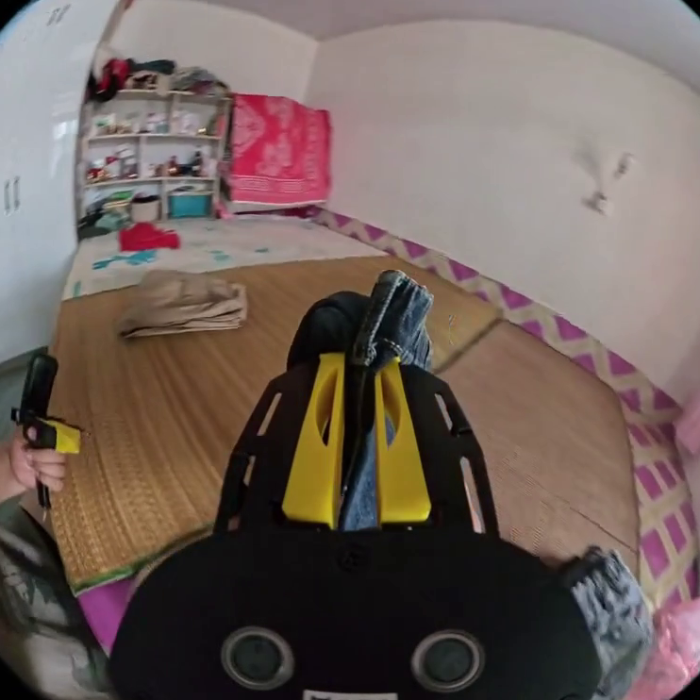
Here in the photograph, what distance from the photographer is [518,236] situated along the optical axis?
1635mm

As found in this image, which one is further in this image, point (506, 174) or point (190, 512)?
point (506, 174)

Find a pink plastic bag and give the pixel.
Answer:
[689,642]

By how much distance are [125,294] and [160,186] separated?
194.3 centimetres

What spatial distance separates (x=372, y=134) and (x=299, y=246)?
149.5 cm

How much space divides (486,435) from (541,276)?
1.51m

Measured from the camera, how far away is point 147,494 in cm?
38.2

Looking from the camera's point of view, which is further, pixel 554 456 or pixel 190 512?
pixel 554 456

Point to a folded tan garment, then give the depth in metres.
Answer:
[184, 305], 0.873 metres

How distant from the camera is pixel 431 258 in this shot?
2.17 metres

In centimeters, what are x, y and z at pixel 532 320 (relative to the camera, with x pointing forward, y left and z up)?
(170.6, -135.9, 22.7)

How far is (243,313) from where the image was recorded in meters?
0.95

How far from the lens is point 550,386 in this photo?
109.9cm

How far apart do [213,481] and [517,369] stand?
51.82 inches

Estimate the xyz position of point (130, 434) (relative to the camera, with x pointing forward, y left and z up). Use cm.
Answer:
(46.7, 49.8, -18.7)

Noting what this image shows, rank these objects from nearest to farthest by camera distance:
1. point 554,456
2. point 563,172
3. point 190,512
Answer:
point 190,512, point 554,456, point 563,172

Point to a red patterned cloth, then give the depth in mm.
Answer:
(278, 152), 2234 mm

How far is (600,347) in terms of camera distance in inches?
54.18

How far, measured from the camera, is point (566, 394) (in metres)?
1.07

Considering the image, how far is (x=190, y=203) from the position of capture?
7.335 ft

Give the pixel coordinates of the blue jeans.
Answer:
[387,317]
